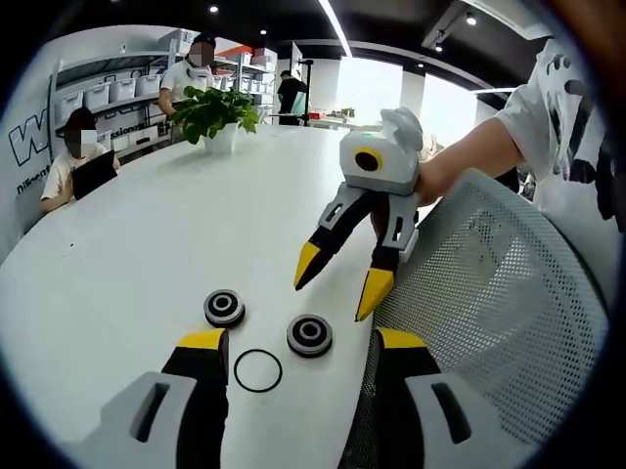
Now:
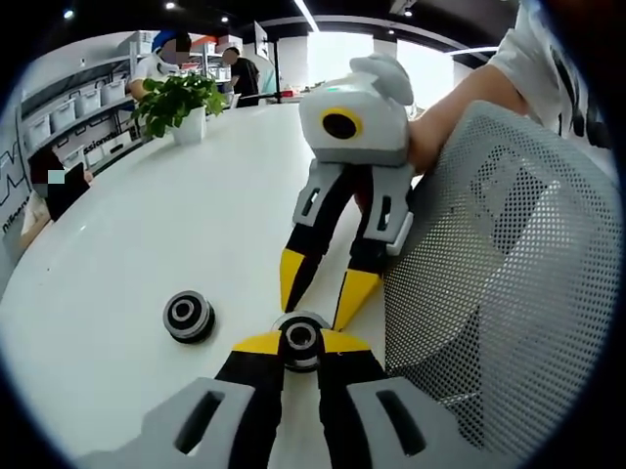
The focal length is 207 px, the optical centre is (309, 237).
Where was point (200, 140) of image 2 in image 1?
[230, 151]
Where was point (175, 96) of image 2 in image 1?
[213, 108]
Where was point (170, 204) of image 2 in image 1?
[205, 213]
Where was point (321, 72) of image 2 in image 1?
[348, 99]
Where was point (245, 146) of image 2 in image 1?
[274, 169]
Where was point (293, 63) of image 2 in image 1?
[324, 86]
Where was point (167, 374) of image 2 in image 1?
hidden
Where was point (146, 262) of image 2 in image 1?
[183, 259]
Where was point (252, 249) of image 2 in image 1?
[279, 264]
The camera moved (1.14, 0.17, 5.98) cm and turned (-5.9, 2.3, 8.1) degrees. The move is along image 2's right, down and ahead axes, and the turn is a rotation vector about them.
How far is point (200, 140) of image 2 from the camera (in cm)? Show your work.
Same point in image 1: (230, 151)
Lens distortion: too large to triangulate
Depth by eye ≈ 62.1 cm
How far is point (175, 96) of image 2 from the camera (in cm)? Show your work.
Same point in image 1: (213, 108)
Lens distortion: too large to triangulate
Depth by eye ≈ 45.3 cm
